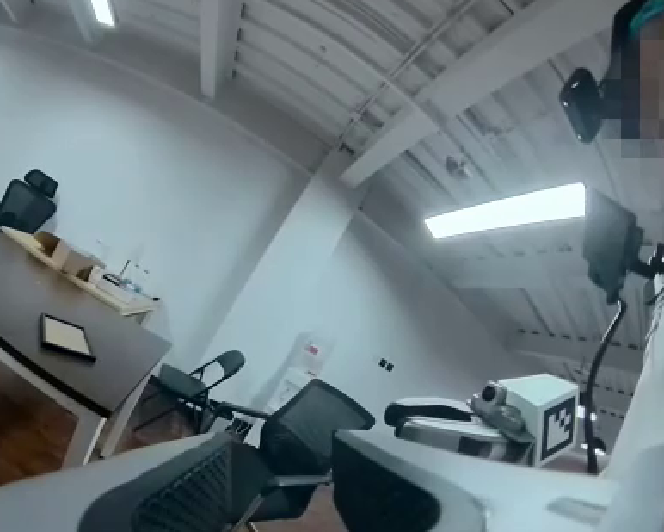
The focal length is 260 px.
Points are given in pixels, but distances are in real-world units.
[request] need distance the spot at pixel (498, 295) to the spot at pixel (167, 278)
[reply] 3.80 m
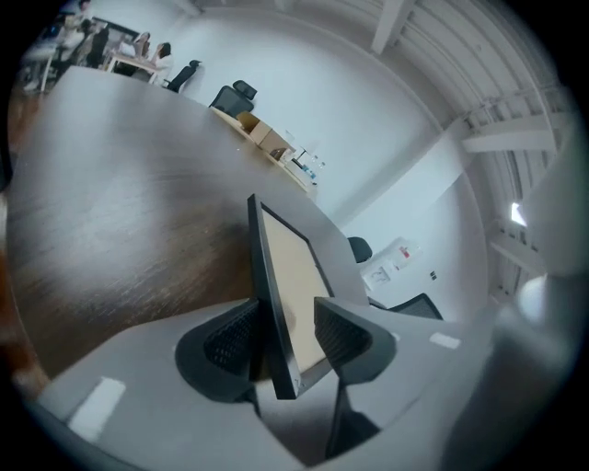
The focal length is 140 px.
[request] need distance the spot at pixel (410, 172) to the spot at pixel (407, 262)
[reply] 1.04 m
